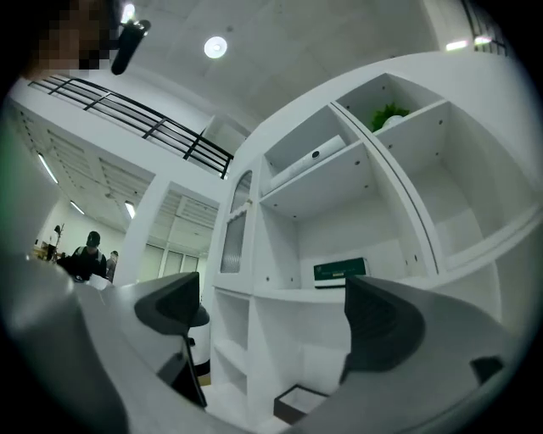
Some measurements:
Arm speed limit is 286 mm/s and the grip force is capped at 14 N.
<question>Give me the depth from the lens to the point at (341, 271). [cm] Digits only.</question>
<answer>32.0</answer>
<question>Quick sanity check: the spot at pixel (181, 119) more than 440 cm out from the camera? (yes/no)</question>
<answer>no</answer>
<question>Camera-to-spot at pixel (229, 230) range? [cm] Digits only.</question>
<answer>57.1</answer>
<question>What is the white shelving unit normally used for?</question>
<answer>Storing and displaying things</answer>
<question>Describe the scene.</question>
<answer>A gripper is pointed at a tall white shelving unit that holds a few items, including a dark green box, an open box and a green plant. Behind it is a bright indoor space with white walls, ceiling lights and an upper level with a black railing. People can be seen in the background at the left.</answer>
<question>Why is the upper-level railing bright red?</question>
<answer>It isn't red; the railing is black.</answer>
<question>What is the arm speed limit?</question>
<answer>The arm speed limit is 286 mm/s.</answer>
